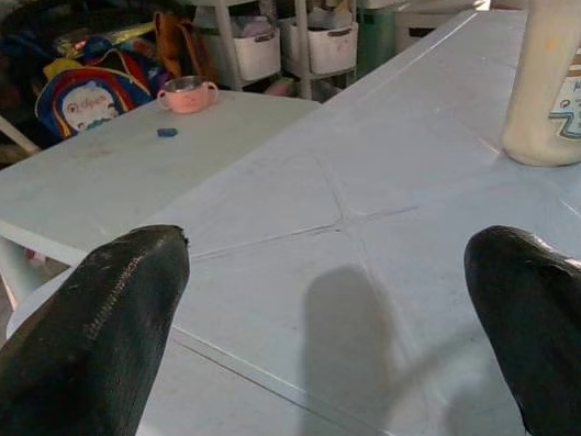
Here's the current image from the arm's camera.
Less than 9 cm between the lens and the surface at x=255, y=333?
No.

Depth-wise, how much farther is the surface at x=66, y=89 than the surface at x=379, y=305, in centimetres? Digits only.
105

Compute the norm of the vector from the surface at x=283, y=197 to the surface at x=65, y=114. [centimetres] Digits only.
118

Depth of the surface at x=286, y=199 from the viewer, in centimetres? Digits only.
25

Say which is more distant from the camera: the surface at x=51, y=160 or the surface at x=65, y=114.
surface at x=65, y=114

